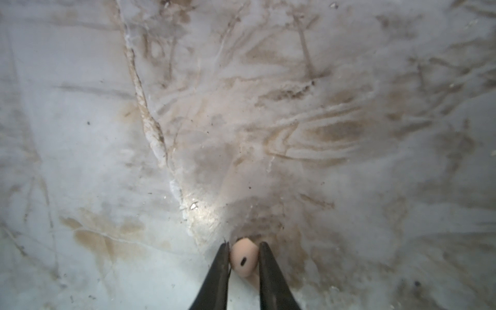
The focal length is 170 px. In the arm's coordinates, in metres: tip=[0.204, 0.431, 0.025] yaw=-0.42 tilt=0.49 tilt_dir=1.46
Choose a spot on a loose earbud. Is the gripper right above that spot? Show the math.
Loose earbud: at (243, 259)
Spot straight below the gripper: (242, 252)
Gap right in the image ≈ 0.001 m
Gap up in the image ≈ -0.002 m
Image right, in the arm's axes = (cos(yaw), sin(yaw)) = (cos(-0.42), sin(-0.42)) = (0.913, -0.408)
Image up, in the arm's axes = (-sin(yaw), cos(yaw)) = (0.408, 0.913)
Move = gap right × image right + gap up × image up = 0.001 × (0.913, -0.408) + (-0.002) × (0.408, 0.913) = (0.000, -0.002) m
New position = tip + move = (0.204, 0.431) + (0.000, -0.002) = (0.204, 0.429) m
Length of the move = √(0.000² + (-0.002)²) = 0.002 m
Lined up (within 0.02 m)? 0.002 < 0.02, so yes
